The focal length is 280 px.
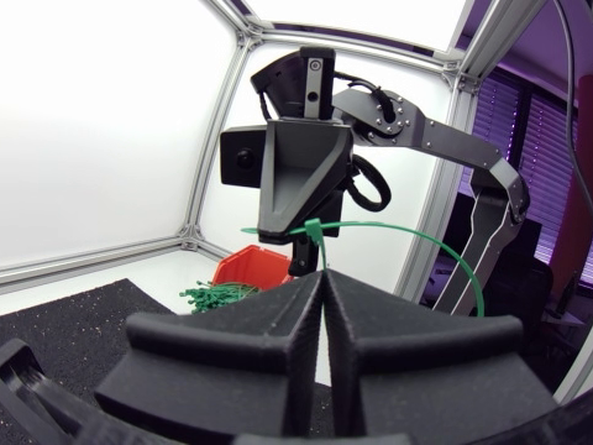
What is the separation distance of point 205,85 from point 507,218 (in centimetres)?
86.4

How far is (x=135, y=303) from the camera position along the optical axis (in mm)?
494

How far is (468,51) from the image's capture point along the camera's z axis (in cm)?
48.9

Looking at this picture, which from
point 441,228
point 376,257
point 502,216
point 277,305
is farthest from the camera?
point 376,257

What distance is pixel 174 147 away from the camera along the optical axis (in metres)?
0.77

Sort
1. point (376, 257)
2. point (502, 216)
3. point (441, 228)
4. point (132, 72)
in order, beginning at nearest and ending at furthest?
point (502, 216), point (132, 72), point (441, 228), point (376, 257)

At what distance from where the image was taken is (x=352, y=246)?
80.0 cm

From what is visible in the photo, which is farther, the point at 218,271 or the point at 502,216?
the point at 218,271

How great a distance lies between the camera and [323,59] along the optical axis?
0.14 meters

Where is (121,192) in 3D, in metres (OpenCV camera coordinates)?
(-0.460, -0.069, 0.629)

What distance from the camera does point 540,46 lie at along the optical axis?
49.39 inches

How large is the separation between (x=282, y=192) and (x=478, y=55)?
67.8cm

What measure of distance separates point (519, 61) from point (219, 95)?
8.311 ft

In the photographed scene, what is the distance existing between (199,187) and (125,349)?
62.9 centimetres

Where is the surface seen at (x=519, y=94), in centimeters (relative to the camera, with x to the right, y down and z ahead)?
(212.5, -120.3, 184.4)

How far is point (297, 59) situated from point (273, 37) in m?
0.73

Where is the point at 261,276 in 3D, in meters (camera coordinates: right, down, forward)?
(-0.097, 0.147, 0.754)

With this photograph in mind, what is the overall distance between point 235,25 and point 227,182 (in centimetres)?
81.1

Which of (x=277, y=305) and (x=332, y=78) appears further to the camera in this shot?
(x=332, y=78)

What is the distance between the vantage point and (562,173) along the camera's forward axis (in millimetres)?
1771

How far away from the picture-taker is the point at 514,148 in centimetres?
191.4

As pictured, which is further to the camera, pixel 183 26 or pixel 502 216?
pixel 183 26

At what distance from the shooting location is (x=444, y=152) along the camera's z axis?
0.29 m
